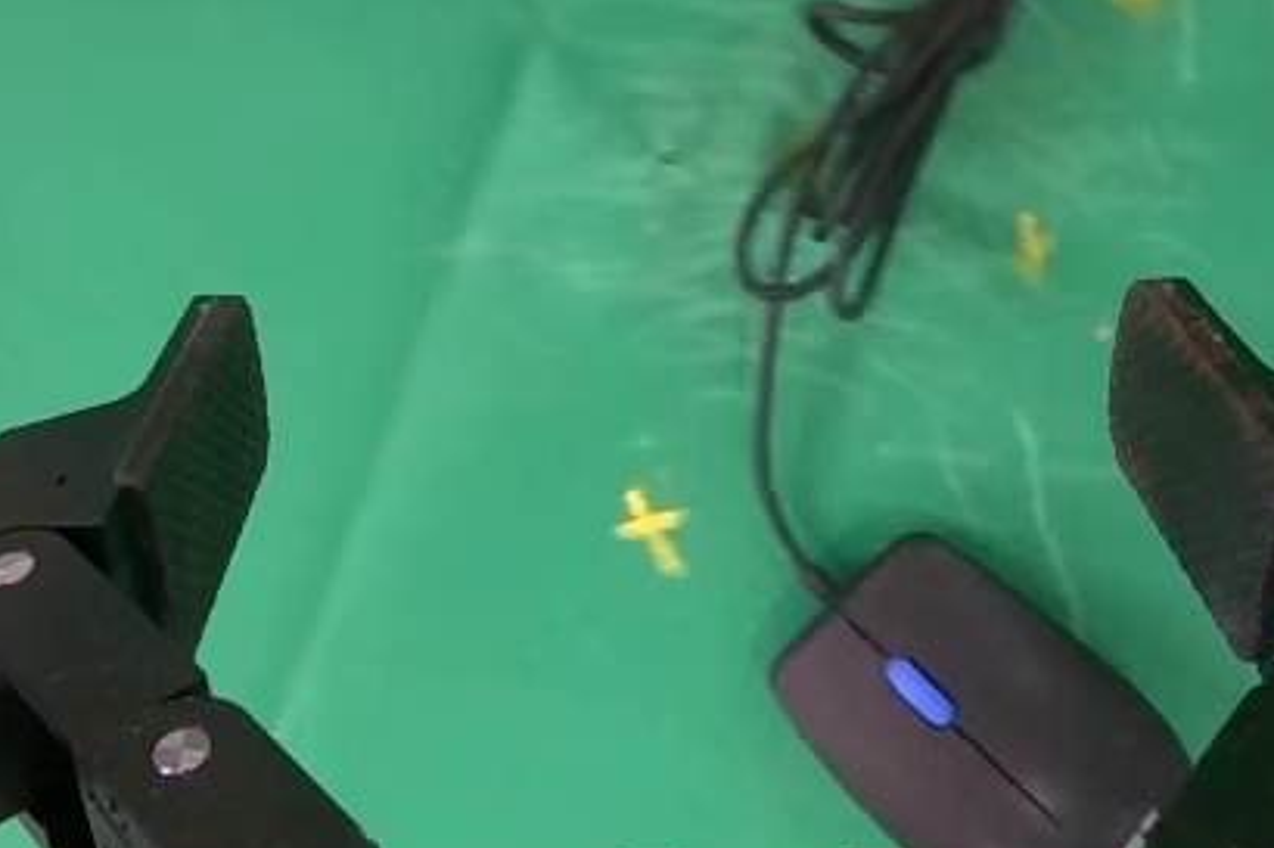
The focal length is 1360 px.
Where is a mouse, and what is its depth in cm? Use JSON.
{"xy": [986, 703], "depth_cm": 29.2}
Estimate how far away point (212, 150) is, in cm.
25.1
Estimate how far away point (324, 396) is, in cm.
26.7
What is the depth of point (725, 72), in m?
0.262
